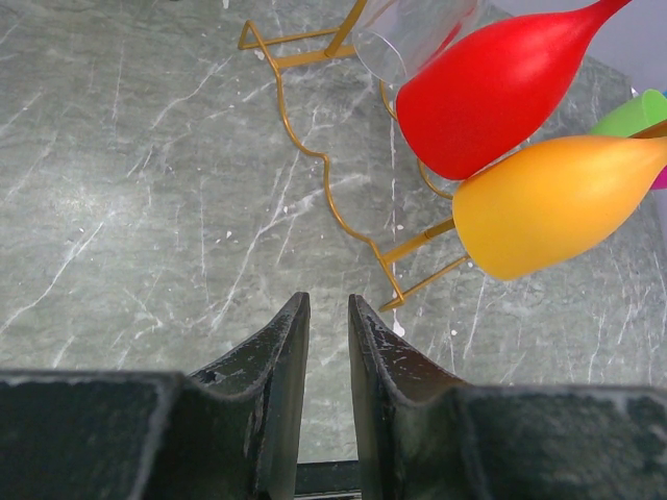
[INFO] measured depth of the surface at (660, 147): 21cm
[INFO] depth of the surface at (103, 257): 35cm
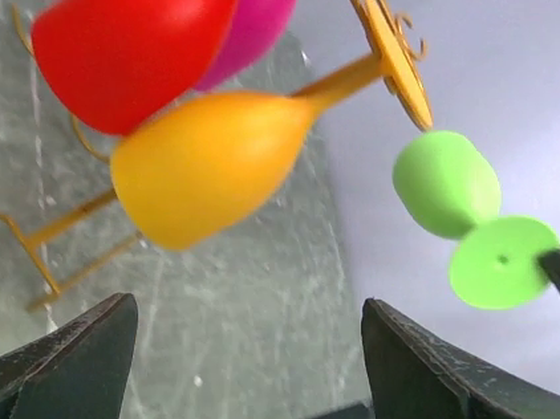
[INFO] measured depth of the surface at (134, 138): 29cm
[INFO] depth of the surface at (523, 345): 80cm
